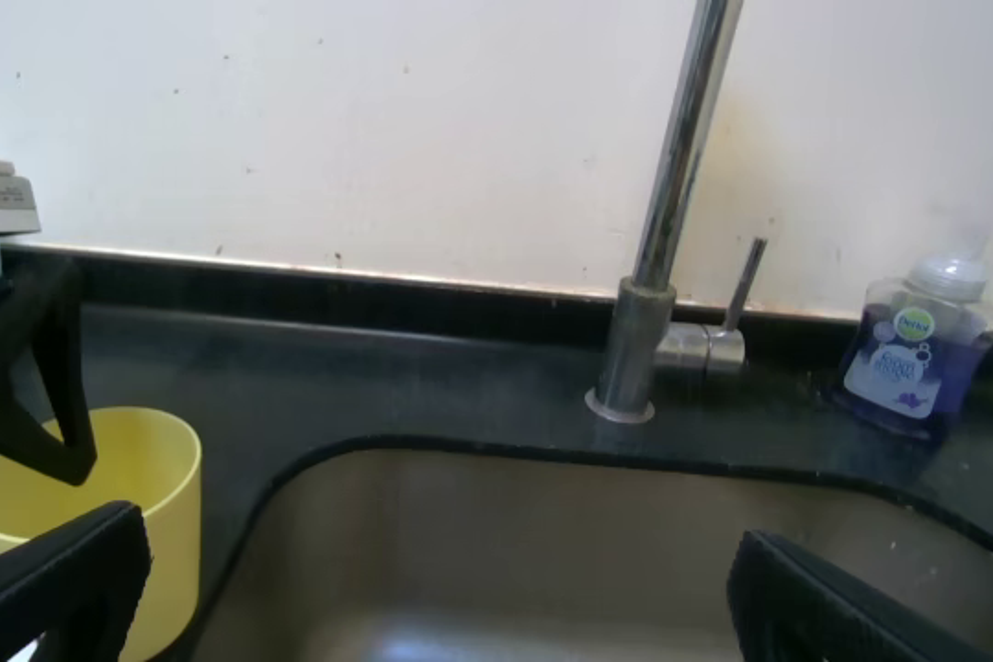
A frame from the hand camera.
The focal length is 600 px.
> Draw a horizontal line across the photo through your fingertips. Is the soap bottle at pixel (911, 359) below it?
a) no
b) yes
a
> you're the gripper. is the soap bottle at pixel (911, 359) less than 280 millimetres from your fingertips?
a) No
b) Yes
a
